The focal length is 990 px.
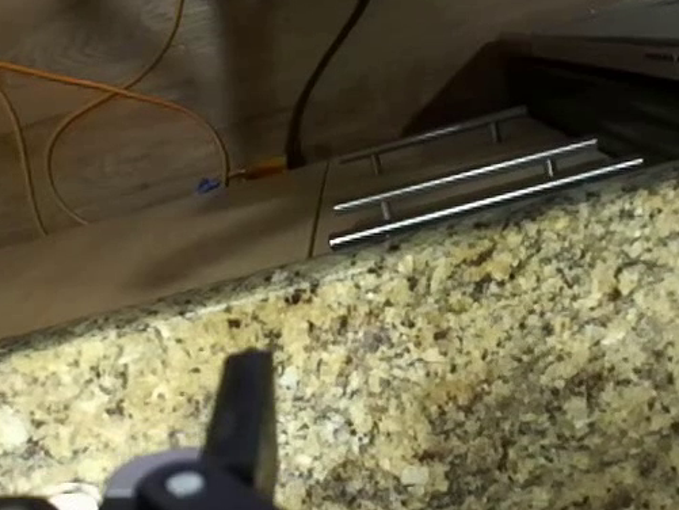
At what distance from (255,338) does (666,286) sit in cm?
23.0

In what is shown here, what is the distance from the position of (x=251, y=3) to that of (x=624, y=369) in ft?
3.119

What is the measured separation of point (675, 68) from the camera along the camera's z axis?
1.916ft

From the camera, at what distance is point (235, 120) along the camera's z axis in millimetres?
1401

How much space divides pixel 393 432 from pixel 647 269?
169mm

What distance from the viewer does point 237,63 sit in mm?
1385

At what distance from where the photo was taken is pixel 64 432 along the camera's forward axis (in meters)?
0.569

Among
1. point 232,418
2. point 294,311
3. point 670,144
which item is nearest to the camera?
point 232,418

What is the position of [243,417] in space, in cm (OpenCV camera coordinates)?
(-1.3, 2.2, 13.4)

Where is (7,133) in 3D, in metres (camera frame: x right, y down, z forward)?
(-0.464, -0.169, 1.413)

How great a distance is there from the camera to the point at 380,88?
1389mm

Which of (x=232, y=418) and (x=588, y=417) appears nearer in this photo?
(x=232, y=418)

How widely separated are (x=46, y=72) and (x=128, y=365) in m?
0.936

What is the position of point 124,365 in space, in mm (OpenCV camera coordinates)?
(-121, 62, 559)

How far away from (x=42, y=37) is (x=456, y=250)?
1.006 m

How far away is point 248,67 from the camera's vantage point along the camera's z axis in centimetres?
138.5

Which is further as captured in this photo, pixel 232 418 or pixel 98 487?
pixel 98 487

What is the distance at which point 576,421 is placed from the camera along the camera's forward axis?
0.563 meters

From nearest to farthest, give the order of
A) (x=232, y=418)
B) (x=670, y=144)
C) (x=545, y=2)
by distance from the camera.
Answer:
(x=232, y=418) < (x=670, y=144) < (x=545, y=2)

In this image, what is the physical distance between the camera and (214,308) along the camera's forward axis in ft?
1.810

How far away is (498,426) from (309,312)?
0.127 m

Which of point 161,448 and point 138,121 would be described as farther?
point 138,121

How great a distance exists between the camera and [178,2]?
53.91 inches
